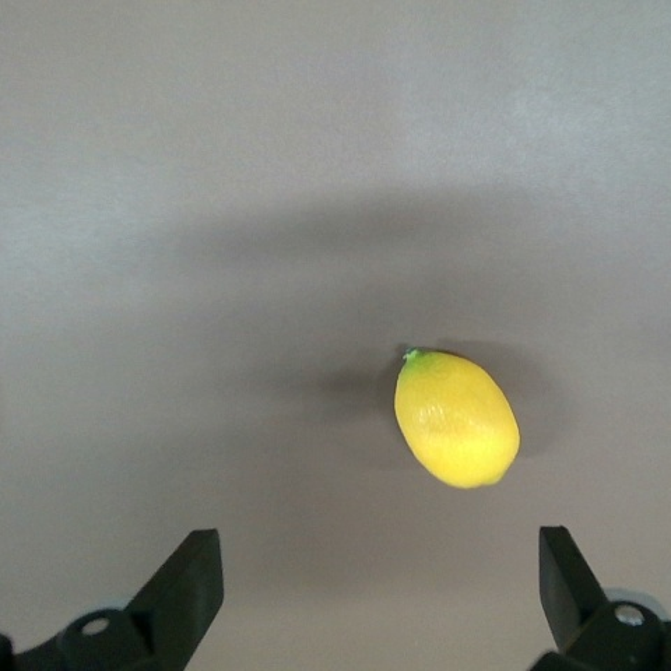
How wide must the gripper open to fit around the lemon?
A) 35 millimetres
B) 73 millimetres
B
